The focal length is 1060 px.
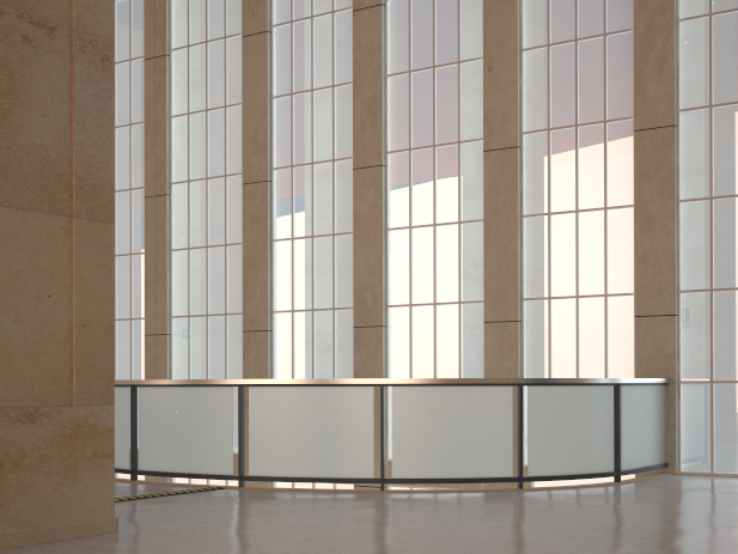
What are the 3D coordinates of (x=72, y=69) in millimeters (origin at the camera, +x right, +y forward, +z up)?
(-3243, 12156, 2249)

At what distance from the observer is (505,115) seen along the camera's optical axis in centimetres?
2169

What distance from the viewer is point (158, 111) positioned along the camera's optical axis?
90.5 feet

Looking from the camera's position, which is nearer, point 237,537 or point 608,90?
point 237,537

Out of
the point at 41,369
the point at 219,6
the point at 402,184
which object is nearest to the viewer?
the point at 41,369

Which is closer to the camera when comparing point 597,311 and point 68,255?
point 68,255

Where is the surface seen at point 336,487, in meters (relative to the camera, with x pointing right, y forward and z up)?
(-0.73, 23.60, -4.73)

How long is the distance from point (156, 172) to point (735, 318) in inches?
598

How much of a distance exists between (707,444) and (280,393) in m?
7.90

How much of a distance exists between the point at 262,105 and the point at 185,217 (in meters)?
3.55

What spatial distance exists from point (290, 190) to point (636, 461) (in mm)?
10955

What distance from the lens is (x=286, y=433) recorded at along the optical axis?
16.8 meters

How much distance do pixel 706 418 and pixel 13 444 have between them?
12531mm

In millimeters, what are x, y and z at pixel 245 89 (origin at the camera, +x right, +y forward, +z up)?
(-2892, 25906, 4412)

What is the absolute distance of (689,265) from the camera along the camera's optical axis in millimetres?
19302

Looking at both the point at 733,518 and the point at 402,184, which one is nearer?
the point at 733,518

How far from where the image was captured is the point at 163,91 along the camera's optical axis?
2754 centimetres

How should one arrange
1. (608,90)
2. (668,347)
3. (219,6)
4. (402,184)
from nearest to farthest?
(668,347), (608,90), (402,184), (219,6)

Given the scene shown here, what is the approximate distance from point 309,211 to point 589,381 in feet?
31.8

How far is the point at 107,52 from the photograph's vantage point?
1254 centimetres

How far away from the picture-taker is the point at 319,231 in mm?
24454

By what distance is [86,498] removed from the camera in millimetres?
11792

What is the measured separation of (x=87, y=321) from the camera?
1201 cm
